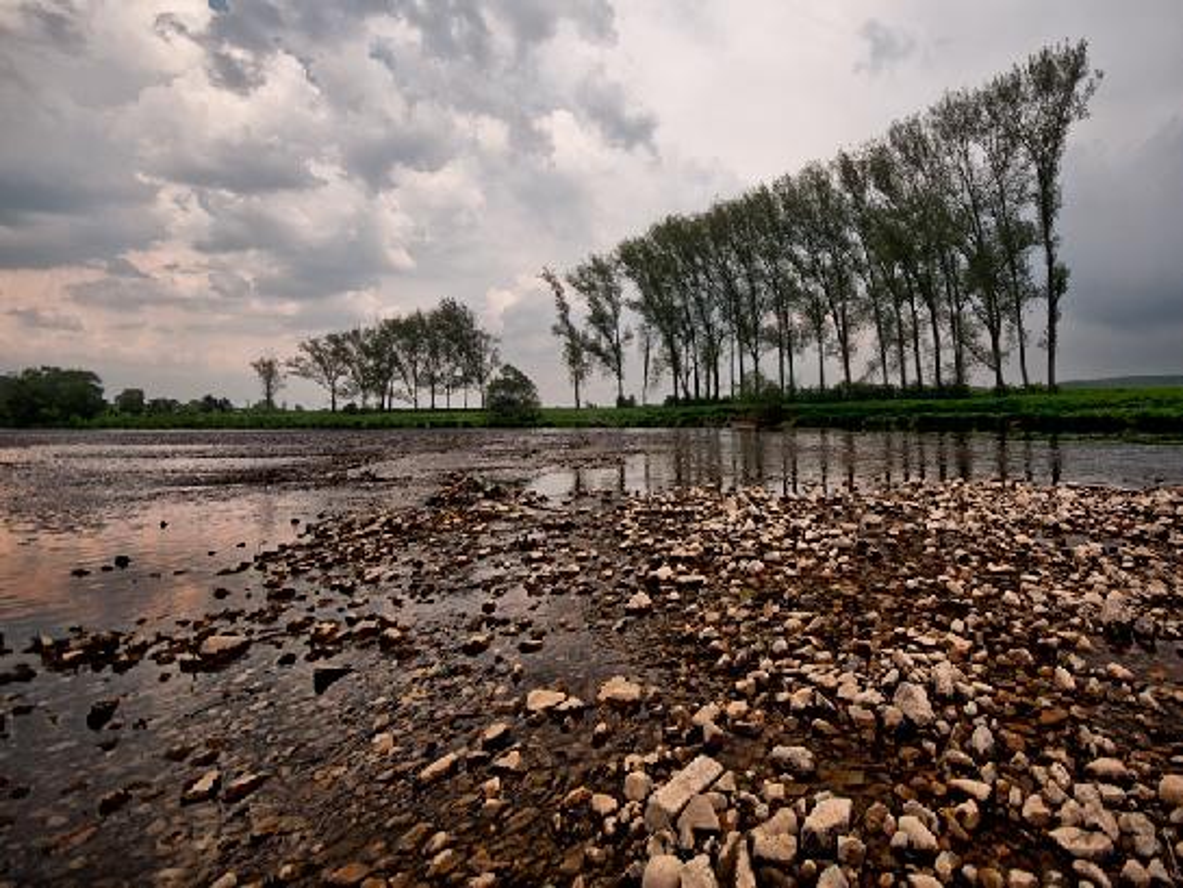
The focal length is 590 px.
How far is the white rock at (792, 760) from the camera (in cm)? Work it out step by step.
Edge pixels: (769, 757), (815, 761)
Actual size ≈ 34.4 cm
Size in the image = √((815 - 769)² + (761 - 757)²) = 46 px
Depth = focal length × actual size / size in the image = 590 × 34.4 / 46 = 441.2 cm
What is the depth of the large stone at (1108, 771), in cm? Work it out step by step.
Edge pixels: (1085, 767), (1133, 773)
Actual size ≈ 34.5 cm
Size in the image = √((1133 - 1085)² + (773 - 767)²) = 48 px
Depth = focal length × actual size / size in the image = 590 × 34.5 / 48 = 424.1 cm
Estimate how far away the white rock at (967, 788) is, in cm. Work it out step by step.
Edge pixels: (949, 780), (990, 795)
Actual size ≈ 30.3 cm
Size in the image = √((990 - 949)² + (795 - 780)²) = 44 px
Depth = focal length × actual size / size in the image = 590 × 30.3 / 44 = 406.3 cm
